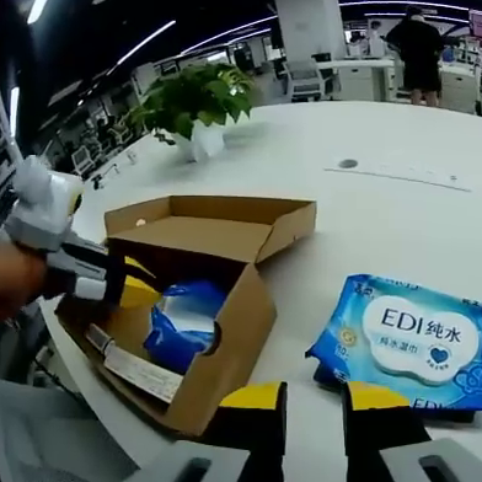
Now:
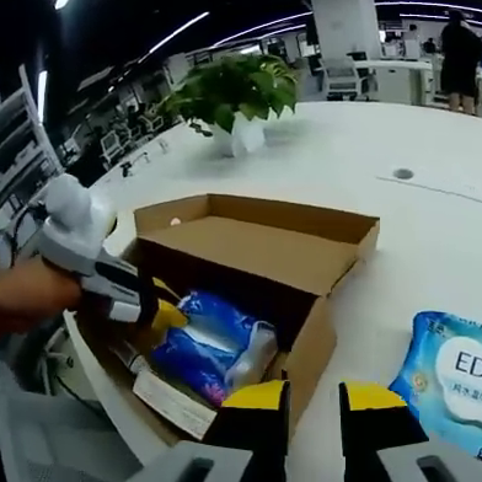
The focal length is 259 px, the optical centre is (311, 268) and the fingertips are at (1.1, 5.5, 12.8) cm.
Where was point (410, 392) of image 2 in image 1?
[336, 346]
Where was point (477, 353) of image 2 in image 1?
[405, 309]
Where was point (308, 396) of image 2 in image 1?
[250, 358]
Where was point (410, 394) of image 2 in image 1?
[336, 347]
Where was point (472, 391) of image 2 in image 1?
[400, 343]
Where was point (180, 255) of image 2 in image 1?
[145, 246]
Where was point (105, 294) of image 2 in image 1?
[69, 270]
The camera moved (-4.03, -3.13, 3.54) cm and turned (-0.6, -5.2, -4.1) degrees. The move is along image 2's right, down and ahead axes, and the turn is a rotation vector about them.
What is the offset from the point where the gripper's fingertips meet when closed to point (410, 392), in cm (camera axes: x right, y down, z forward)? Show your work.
Match in image 1: (336, 346)
Lens distortion: too large to triangulate
Estimated depth ~ 17.2 cm
Right of the camera ~ 7.5 cm
Down from the camera ~ 9.5 cm
Offset = (right, down, depth) - fingertips = (7.5, 9.5, 17.2) - (1.1, 5.5, 12.8) = (6.4, 4.0, 4.4) cm
Between the fingers? no
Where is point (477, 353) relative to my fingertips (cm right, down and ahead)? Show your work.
Match in image 1: (405, 309)
Lens distortion: too large to triangulate
Estimated depth ~ 18.3 cm
Right of the camera ~ 14.4 cm
Down from the camera ~ 7.4 cm
Offset = (right, down, depth) - fingertips = (14.4, 7.4, 18.3) - (1.1, 5.5, 12.8) = (13.3, 1.9, 5.5) cm
Between the fingers? no
